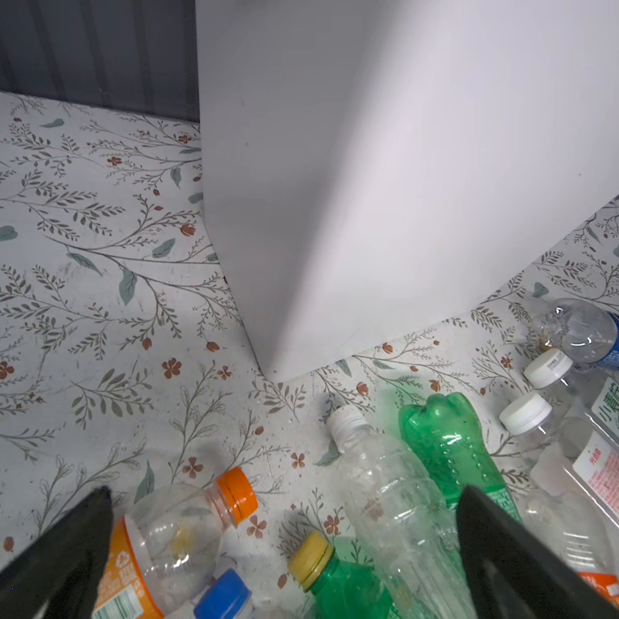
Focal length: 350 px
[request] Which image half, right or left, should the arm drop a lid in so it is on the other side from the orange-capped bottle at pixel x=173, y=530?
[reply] Right
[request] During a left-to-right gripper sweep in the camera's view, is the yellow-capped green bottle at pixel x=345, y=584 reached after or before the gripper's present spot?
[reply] After
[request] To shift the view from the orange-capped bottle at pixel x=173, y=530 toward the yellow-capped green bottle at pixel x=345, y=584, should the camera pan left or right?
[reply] Right
